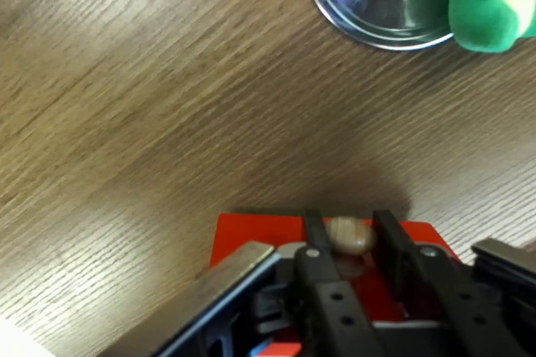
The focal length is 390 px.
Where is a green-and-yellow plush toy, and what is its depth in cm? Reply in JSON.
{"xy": [490, 22], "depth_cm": 13.9}
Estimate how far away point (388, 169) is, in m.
0.207
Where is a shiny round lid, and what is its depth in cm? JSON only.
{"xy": [395, 24], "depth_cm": 17.7}
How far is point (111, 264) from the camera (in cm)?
22.7
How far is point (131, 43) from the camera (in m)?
0.179
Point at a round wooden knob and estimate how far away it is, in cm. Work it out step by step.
Location: (352, 234)
Opposite edges: (350, 217), (350, 254)
Size in pixels = 254 − 217 = 37 px
True size ≈ 1.6 cm
Depth = focal length × true size ÷ size in pixels = 390 × 1.6 ÷ 37 = 16.9 cm
